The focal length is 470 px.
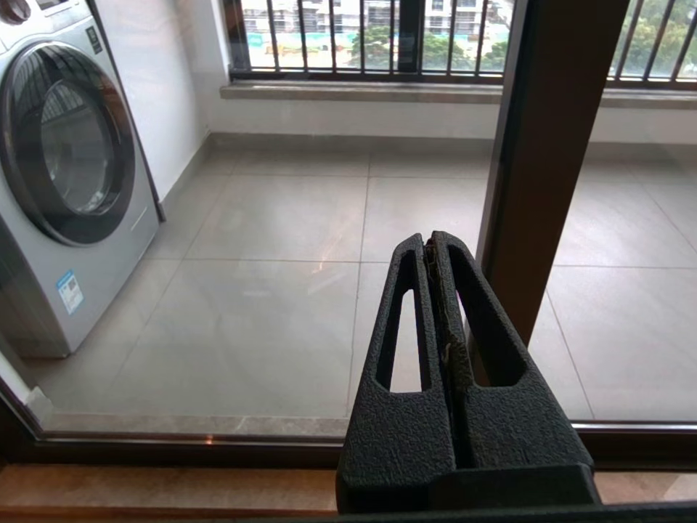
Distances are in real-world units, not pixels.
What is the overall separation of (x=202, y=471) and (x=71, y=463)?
28.4 cm

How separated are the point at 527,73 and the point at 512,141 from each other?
7.9cm

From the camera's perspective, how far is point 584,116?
19.59 inches

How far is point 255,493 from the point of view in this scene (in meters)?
0.990

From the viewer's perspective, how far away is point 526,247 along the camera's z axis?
1.998 ft

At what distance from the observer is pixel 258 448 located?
1.023 meters

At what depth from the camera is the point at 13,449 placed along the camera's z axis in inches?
42.33

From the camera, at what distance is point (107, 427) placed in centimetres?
112.0

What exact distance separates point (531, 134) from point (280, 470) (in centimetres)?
86.0

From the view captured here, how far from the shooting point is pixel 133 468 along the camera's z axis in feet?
3.445

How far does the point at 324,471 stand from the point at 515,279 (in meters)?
0.632

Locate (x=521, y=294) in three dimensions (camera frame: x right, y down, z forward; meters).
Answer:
(0.245, 0.047, 0.659)

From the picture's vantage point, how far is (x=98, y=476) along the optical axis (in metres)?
1.038

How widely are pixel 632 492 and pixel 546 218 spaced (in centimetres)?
77.0

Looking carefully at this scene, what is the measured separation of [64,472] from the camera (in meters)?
1.050

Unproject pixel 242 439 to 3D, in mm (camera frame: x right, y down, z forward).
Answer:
(-238, 392, 1052)

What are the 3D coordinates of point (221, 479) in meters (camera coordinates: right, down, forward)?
(-0.274, 0.462, 1.018)

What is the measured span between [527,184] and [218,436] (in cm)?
87.0
